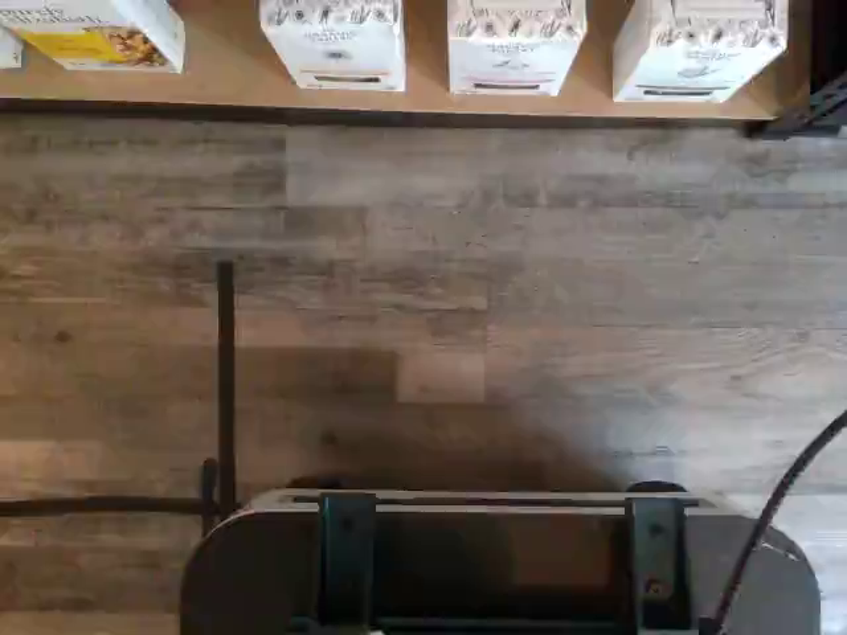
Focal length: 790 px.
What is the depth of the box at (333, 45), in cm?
76.6
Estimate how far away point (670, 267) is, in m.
0.957
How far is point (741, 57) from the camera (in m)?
0.730
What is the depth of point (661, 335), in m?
0.959
